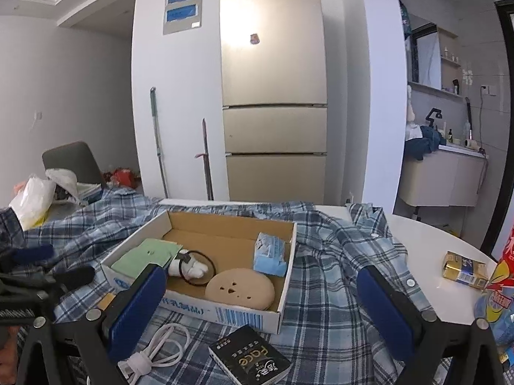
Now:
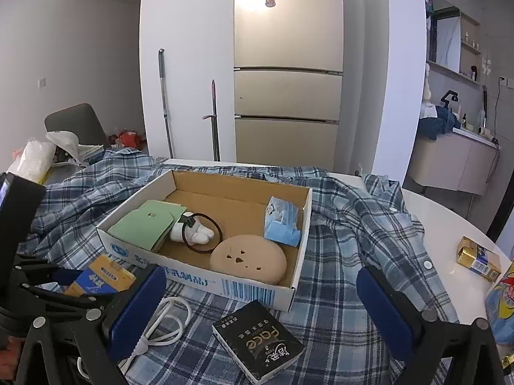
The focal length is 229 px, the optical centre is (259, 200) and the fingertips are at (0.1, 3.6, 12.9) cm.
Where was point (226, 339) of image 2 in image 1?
[221, 358]
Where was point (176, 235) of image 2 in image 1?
[174, 271]
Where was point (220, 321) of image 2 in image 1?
[215, 344]
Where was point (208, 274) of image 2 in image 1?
[204, 303]
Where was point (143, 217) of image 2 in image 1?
[143, 254]
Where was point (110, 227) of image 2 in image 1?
[113, 263]
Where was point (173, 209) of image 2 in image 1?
[169, 247]
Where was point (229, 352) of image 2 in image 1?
[224, 370]
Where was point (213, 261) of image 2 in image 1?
[208, 292]
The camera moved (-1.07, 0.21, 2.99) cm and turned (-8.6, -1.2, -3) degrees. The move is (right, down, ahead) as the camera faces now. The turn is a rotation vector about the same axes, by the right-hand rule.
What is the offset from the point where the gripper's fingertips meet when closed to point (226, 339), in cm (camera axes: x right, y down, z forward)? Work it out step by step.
In image 1: (221, 358)
Lens distortion: too large to triangulate
Depth by eye ~ 15.4 cm
Right of the camera ~ -2.6 cm
Down from the camera ~ 10.9 cm
From the fingertips = (right, down, depth) - fingertips = (-2.6, 10.9, 15.4) - (0.1, 3.6, 12.9) = (-2.7, 7.3, 2.5) cm
Is that point where the fingertips would close? no
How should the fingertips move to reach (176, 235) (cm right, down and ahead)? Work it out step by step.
In image 1: (174, 271)
Lens distortion: small
Corrected for the turn = (174, 271) rotated by (8.6, 1.2, 3) degrees = (180, 230)
Disparity in y = 230 - 235 = -5 px, too small to triangulate
Depth by eye ~ 25.9 cm
Right of the camera ~ -9.9 cm
Down from the camera ~ 4.2 cm
From the fingertips = (right, down, depth) - fingertips = (-9.9, 4.2, 25.9) - (0.1, 3.6, 12.9) = (-10.0, 0.6, 13.0) cm
Is that point where the fingertips would close? no
